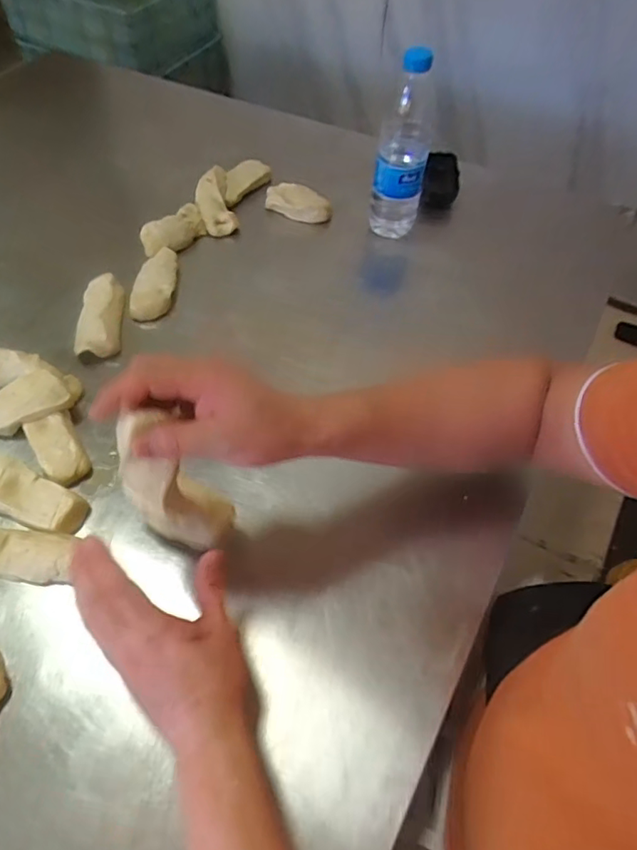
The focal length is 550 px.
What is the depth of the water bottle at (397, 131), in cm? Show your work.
Edge pixels: (423, 46), (387, 239)
Actual span ≈ 24.3 cm
Span in pixels = √((423 - 387)² + (239 - 46)²) = 196 px
Distance = focal length · actual span / span in pixels = 550 · 24.3 / 196 = 68.2 cm
